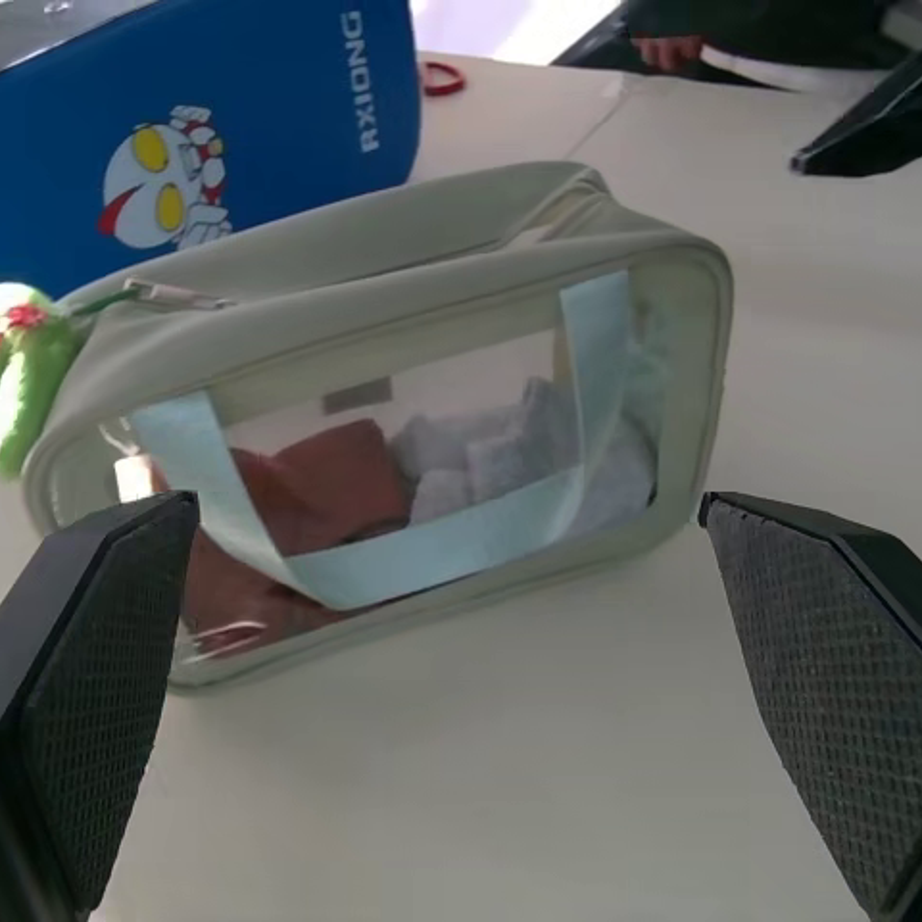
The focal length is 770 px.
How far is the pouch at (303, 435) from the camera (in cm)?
26.3
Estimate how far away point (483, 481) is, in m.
0.300
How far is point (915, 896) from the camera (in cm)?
6.3
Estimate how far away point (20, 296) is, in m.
0.252
